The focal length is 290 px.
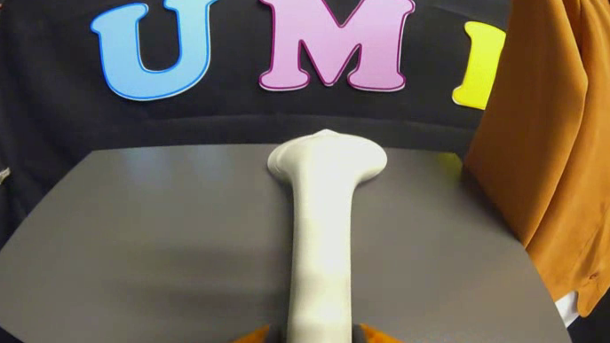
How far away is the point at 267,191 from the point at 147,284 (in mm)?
147

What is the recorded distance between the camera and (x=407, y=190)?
11.03 inches

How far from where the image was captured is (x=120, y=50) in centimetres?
53.2

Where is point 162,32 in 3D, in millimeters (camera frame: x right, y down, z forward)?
(-328, -382, 540)

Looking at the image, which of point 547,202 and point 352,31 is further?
point 352,31

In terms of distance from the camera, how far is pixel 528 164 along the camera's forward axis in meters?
0.20

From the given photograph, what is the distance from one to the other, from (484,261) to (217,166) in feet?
0.96

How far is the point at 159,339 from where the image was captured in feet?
0.45

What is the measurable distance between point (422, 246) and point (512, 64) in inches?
8.33

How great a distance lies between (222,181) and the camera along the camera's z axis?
29.5cm

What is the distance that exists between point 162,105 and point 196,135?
13.1cm

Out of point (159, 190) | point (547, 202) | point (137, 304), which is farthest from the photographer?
point (159, 190)

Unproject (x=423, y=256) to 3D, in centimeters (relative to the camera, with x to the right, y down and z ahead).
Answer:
(9.2, 7.4, 20.2)

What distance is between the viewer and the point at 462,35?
2.017ft

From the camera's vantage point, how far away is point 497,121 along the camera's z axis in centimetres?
24.6

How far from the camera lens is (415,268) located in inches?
7.60

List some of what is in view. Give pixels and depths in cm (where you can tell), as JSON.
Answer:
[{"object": "grey table", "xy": [143, 249], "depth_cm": 20.7}, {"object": "garment steamer", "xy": [321, 268], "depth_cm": 15.4}, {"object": "dark cloth wall", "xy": [36, 98]}, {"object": "orange-brown shirt", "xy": [582, 126]}]

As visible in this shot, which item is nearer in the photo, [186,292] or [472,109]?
[186,292]
